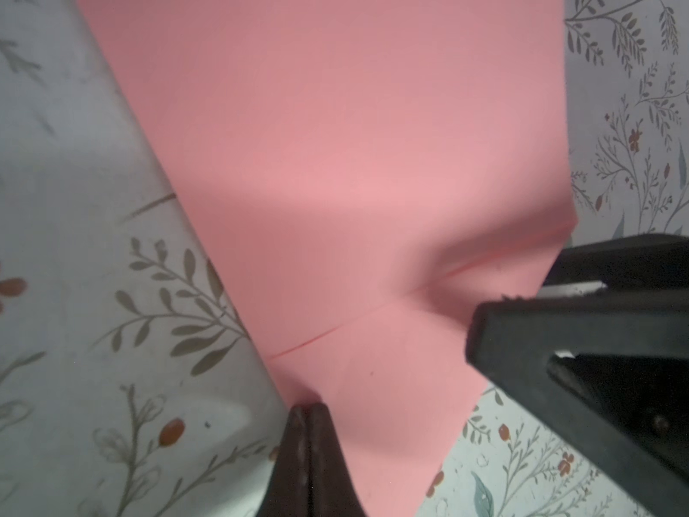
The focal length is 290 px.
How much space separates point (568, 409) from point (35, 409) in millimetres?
124

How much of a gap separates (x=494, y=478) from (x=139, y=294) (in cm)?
17.4

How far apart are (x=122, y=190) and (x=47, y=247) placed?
21 mm

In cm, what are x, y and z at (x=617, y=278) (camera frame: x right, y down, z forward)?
(8.5, 0.6, 10.3)

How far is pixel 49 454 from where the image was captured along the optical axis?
0.212 ft

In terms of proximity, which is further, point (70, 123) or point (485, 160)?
point (485, 160)

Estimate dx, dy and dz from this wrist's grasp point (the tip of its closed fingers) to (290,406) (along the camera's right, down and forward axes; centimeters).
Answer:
(-0.7, -0.4, 0.1)

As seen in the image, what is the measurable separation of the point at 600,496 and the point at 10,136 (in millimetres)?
321

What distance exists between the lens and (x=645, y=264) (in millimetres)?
102

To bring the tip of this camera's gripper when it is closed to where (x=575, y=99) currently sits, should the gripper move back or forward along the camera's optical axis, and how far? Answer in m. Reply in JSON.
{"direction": "forward", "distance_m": 0.070}

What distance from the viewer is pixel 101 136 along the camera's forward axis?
0.066 m

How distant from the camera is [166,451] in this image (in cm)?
7.8

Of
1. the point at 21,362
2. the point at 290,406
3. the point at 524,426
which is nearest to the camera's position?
the point at 21,362

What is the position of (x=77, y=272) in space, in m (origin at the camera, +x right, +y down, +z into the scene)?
(-0.067, 0.003, 0.065)

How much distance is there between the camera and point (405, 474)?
0.120 metres

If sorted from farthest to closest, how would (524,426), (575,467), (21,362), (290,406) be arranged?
(575,467), (524,426), (290,406), (21,362)

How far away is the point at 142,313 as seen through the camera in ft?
0.239

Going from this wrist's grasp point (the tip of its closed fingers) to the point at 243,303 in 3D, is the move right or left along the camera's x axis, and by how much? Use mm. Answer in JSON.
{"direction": "left", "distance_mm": 19}

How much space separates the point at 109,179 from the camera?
0.220 ft

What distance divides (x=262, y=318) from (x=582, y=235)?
180mm

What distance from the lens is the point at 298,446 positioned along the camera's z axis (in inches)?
2.87

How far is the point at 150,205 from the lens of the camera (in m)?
0.072

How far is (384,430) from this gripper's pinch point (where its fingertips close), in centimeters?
3.3

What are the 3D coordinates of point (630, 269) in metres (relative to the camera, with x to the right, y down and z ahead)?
(0.088, 0.003, 0.102)

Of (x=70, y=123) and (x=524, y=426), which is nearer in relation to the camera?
(x=70, y=123)

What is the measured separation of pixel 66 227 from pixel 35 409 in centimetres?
4.3

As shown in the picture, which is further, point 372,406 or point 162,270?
point 372,406
